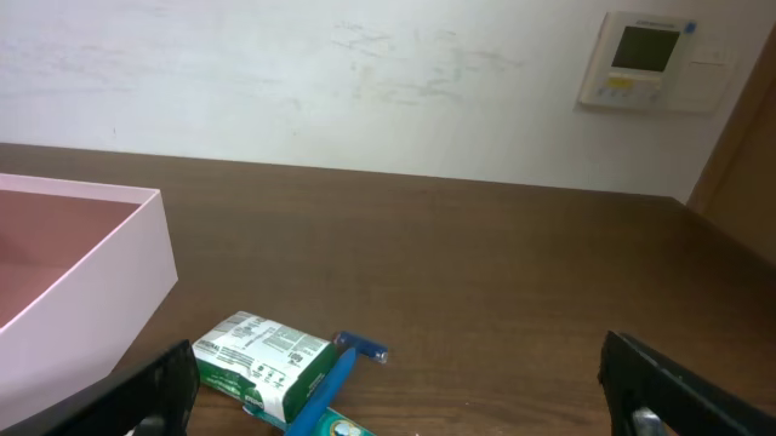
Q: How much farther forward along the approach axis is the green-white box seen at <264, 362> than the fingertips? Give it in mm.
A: 115 millimetres
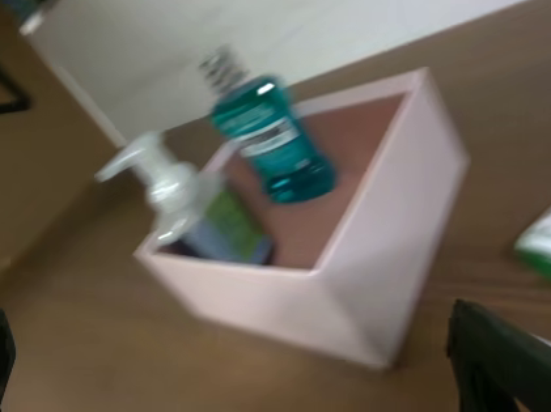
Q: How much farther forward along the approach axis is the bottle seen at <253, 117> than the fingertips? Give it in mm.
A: 305 millimetres
